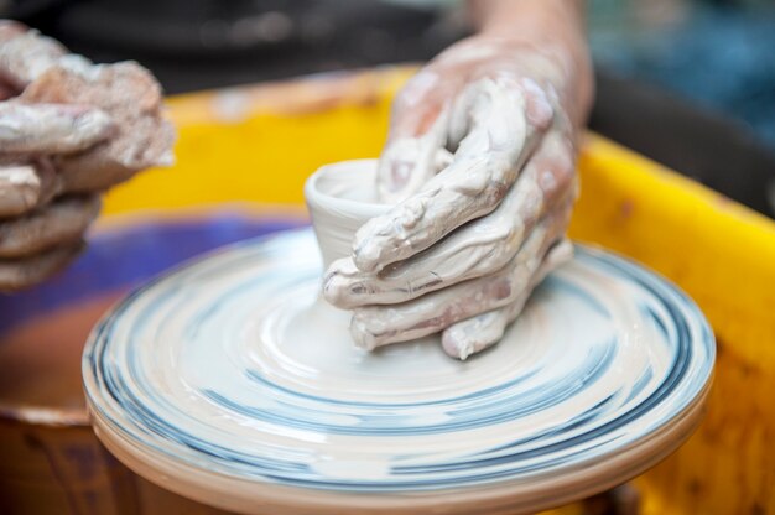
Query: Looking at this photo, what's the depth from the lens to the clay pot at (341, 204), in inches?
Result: 23.3 inches.
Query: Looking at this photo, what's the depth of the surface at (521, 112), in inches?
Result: 23.7 inches.
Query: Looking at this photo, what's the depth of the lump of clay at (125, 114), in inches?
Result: 26.3 inches.
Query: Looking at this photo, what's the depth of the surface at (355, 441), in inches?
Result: 21.7 inches.
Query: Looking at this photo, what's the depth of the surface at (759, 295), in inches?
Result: 28.1 inches.
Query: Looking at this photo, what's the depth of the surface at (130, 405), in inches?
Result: 22.8 inches.
